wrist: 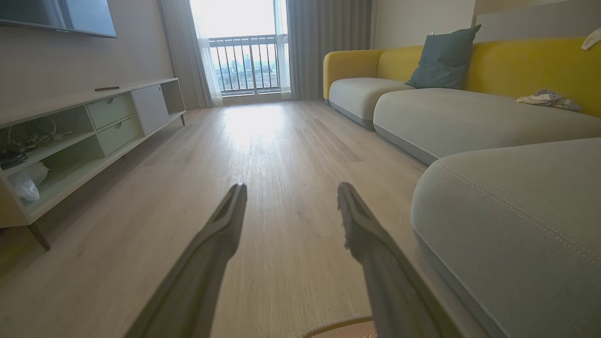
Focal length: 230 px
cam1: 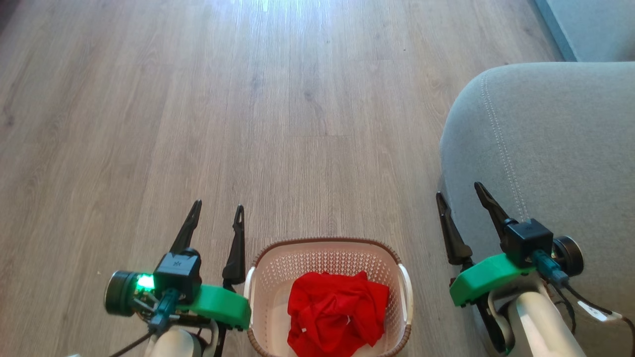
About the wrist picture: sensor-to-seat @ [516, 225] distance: 40.0 cm.
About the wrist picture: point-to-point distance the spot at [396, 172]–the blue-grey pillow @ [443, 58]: 99.0 cm.
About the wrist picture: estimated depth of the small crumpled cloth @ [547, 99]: 99.1 cm.
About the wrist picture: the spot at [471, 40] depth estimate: 152.3 cm.
